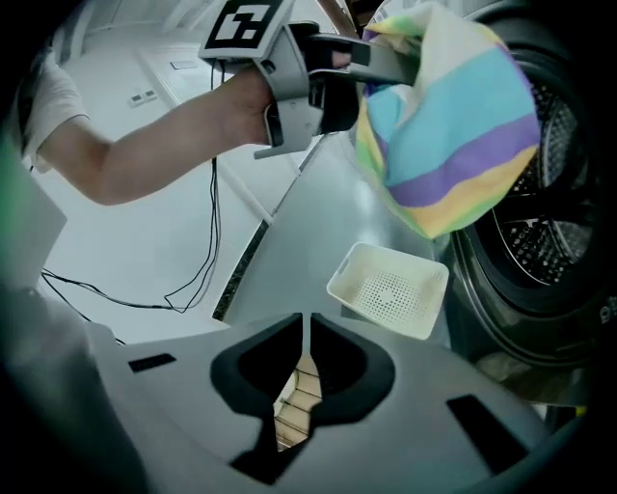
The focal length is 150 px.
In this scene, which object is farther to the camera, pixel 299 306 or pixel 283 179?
pixel 283 179

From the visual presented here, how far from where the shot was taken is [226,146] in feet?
0.407

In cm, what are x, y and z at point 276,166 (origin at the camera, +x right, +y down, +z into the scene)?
(-40.1, -91.0, 156.6)

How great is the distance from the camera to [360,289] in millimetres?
607

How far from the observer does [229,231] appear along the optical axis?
101.8 centimetres

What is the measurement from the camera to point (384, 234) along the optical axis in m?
0.763

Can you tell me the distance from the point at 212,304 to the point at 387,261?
1056 millimetres

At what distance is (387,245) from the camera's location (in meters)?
0.715

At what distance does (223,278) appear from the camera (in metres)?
0.924

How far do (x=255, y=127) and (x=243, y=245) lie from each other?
1.119 meters

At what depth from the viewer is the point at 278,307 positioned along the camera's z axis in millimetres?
767

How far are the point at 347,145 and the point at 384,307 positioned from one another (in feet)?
8.074

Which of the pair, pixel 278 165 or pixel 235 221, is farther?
pixel 278 165

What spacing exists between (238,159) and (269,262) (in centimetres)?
96.0

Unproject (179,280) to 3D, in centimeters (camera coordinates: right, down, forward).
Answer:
(-76.5, 21.3, 66.9)

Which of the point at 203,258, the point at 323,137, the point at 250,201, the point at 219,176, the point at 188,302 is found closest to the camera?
the point at 188,302

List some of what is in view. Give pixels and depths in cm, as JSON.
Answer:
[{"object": "cream perforated plastic basket", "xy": [390, 290], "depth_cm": 55.1}]

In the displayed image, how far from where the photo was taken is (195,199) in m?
0.796
